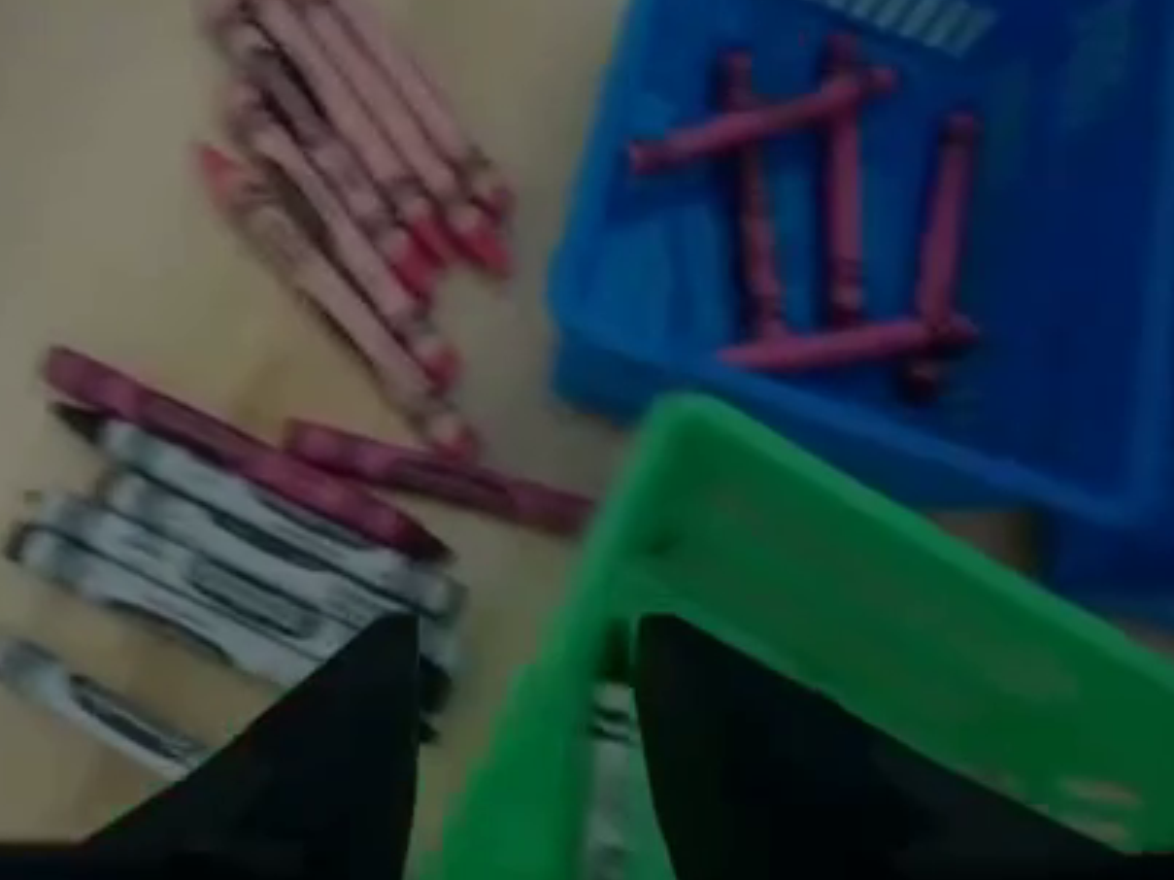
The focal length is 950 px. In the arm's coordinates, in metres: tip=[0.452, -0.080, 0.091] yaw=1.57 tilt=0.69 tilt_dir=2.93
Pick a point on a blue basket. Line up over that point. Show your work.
Blue basket: pixel (1056, 48)
Spot straight below the gripper: (427, 729)
Error right in the image ≈ 0.145 m
Error up in the image ≈ 0.156 m
Image right, in the arm's axes = (cos(yaw), sin(yaw)) = (cos(1.57), sin(1.57)) = (0.001, 1.000)
Image up, in the arm's axes = (-sin(yaw), cos(yaw)) = (-1.000, 0.001)
Move = error right × image right + error up × image up = 0.145 × (0.001, 1.000) + 0.156 × (-1.000, 0.001) = (-0.156, 0.145) m
New position = tip + move = (0.452, -0.080) + (-0.156, 0.145) = (0.296, 0.065) m
Length of the move = √((-0.156)² + 0.145²) = 0.213 m
Lined up before moving (within 0.02 m)? 0.213 ≥ 0.02, so no
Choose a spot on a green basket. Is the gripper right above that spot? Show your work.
Green basket: pixel (744, 543)
Spot straight below the gripper: (427, 729)
Error right in the image ≈ 0.056 m
Error up in the image ≈ 0.032 m
Image right, in the arm's axes = (cos(yaw), sin(yaw)) = (cos(1.57), sin(1.57)) = (0.001, 1.000)
Image up, in the arm's axes = (-sin(yaw), cos(yaw)) = (-1.000, 0.001)
Move = error right × image right + error up × image up = 0.056 × (0.001, 1.000) + 0.032 × (-1.000, 0.001) = (-0.032, 0.056) m
New position = tip + move = (0.452, -0.080) + (-0.032, 0.056) = (0.420, -0.024) m
Length of the move = √((-0.032)² + 0.056²) = 0.064 m
Lined up (within 0.02 m)? 0.064 ≥ 0.02, so no
